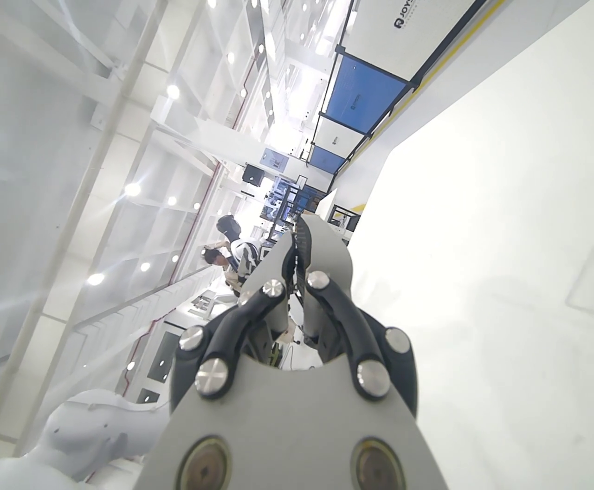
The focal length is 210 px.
Q: Distance of the spot at (119, 127) from the lens?
A. 1.2 m B. 2.7 m C. 12.7 m D. 5.9 m
A: B
Q: Distance of the spot at (209, 274) from the lens?
A. 1.2 m B. 5.5 m C. 3.3 m D. 2.0 m
A: B
Q: Distance of the spot at (464, 78) from the lens?
A. 4.5 m B. 1.7 m C. 2.8 m D. 7.3 m
A: B
Q: Distance of the spot at (312, 89) from the lens?
A. 5.2 m B. 2.6 m C. 3.6 m
A: A
Q: Distance of the spot at (375, 289) from the lens?
A. 0.4 m B. 3.8 m C. 0.9 m D. 1.8 m
A: A
Q: Distance of the spot at (528, 138) from the lens?
A. 0.5 m B. 1.0 m C. 0.2 m
A: C
